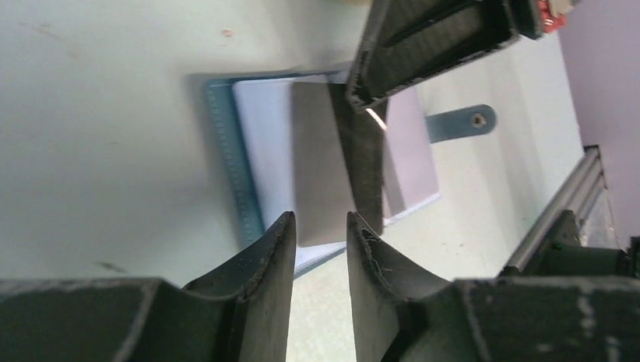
Next: the point at [149, 25] or the point at [319, 345], which is closer to the camera?
1. the point at [149, 25]
2. the point at [319, 345]
Answer:
1
Checking: how far is the point at [319, 345] from the point at [587, 216]?
1. 49.4 cm
2. 87.2 cm
3. 154.2 cm
4. 27.9 cm
Answer:
1
Does the point at [50, 262] lie farther from the camera than the point at [320, 257]?
1. No
2. Yes
Answer:
1
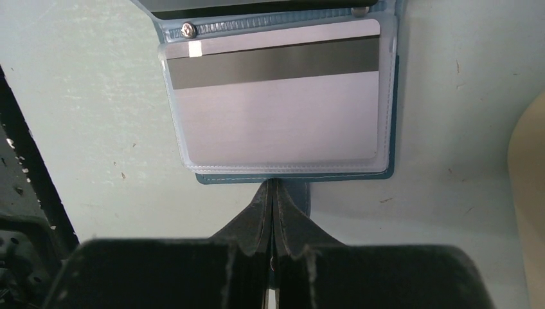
Next: the point at [63, 180] or the point at [270, 104], which is closer to the camera?
1. the point at [63, 180]
2. the point at [270, 104]
Answer:
2
Checking: how far is the point at [240, 18] from the point at [289, 17]?
1. 0.4 cm
2. 2.0 cm
3. 0.9 cm
4. 0.2 cm
Answer:
2
Does the point at [10, 144] lie farther from the camera than the point at [289, 17]?
1. Yes
2. No
Answer:
1
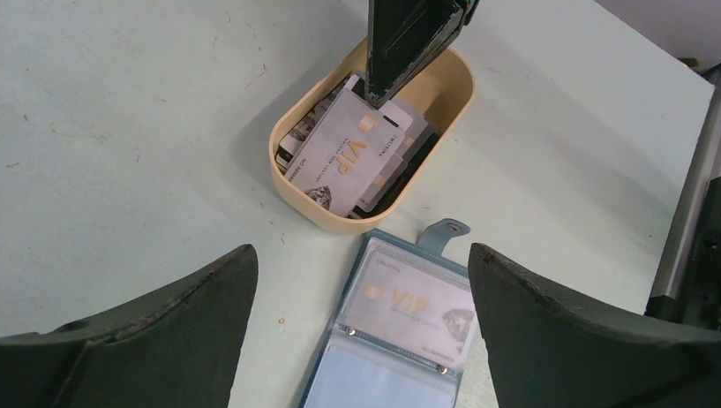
Next: the point at [450, 162] or the point at [223, 200], which is closer to the camera?
1. the point at [450, 162]
2. the point at [223, 200]
Answer:
2
Checking: how far is the point at [223, 200] from the point at [337, 223]?
1. 9.1 cm
2. 2.4 cm
3. 4.6 cm
4. 17.8 cm
Answer:
1
Does the point at [551, 90] lie farther from the camera than the point at [193, 187]?
1. Yes
2. No
Answer:
1
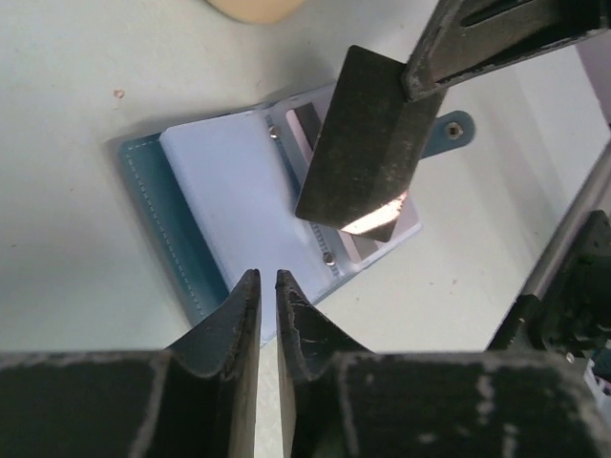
Next: the point at [483, 112] or the point at [26, 257], which is closer to the camera?
1. the point at [483, 112]
2. the point at [26, 257]
Answer:
2
Checking: how far is the point at [281, 192] from the point at [170, 119]?
1. 6.1 cm
2. 9.0 cm
Answer:
1
Does the point at [405, 432] lie farther from the camera than the point at [170, 119]?
1. Yes
2. No
Answer:
2
